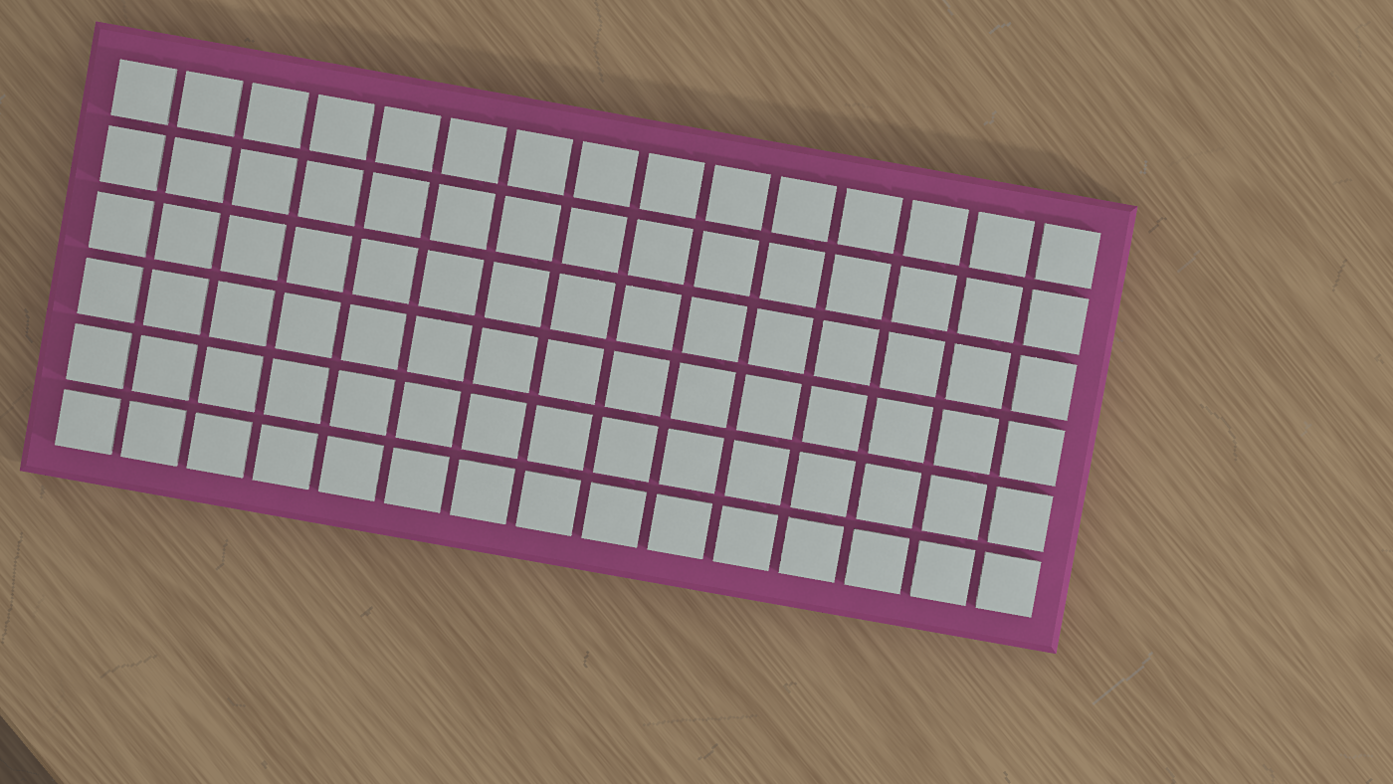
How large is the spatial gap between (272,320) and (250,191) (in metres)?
0.037

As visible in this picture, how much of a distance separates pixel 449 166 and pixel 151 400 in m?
0.108

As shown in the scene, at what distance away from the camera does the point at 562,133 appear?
3.331 ft

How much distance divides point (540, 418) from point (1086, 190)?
170mm

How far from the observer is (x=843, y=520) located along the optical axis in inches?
40.15

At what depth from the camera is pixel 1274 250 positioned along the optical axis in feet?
3.381

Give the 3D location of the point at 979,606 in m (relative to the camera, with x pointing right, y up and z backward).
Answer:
(0.081, -0.061, -1.018)

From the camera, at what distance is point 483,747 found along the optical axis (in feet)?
3.401

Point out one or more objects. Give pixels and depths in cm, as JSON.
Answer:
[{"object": "keyboard", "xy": [577, 337], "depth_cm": 101.8}]

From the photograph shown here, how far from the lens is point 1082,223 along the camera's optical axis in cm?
101.6

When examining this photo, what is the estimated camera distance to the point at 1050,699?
3.399 feet

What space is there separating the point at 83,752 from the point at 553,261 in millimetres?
198

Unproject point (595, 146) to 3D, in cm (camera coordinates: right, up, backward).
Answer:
(-2.9, 6.9, -101.3)

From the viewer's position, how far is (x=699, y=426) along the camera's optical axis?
1.019 meters

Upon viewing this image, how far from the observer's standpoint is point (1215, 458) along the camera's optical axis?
40.68 inches
